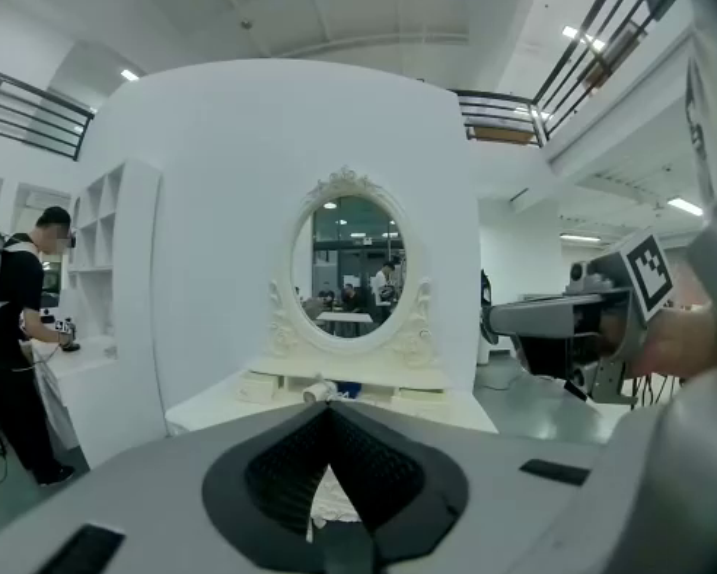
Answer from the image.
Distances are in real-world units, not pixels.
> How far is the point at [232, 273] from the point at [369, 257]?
62.2 centimetres
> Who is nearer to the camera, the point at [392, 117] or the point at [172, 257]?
the point at [392, 117]
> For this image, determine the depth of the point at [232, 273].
90.6 centimetres
